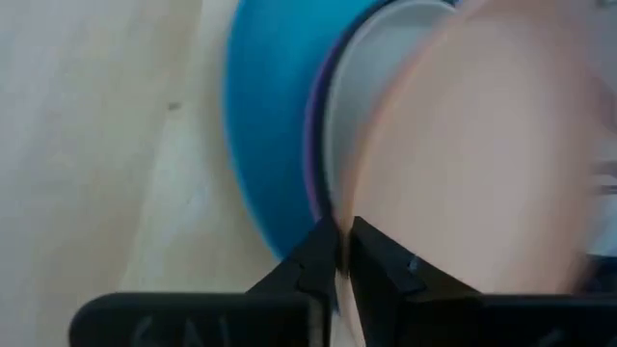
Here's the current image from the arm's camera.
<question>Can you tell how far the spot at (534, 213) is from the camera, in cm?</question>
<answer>approximately 15.4 centimeters</answer>
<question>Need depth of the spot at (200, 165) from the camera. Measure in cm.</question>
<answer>approximately 15.7 centimeters</answer>
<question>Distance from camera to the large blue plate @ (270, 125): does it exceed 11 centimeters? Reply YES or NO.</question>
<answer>YES</answer>
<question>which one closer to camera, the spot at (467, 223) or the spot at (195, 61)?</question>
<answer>the spot at (467, 223)</answer>
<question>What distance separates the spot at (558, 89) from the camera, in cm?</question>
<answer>approximately 14.7 centimeters</answer>
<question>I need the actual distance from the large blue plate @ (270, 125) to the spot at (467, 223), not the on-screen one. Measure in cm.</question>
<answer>approximately 10.3 centimeters</answer>
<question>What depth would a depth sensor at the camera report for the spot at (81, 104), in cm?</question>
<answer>approximately 13.6 centimeters</answer>
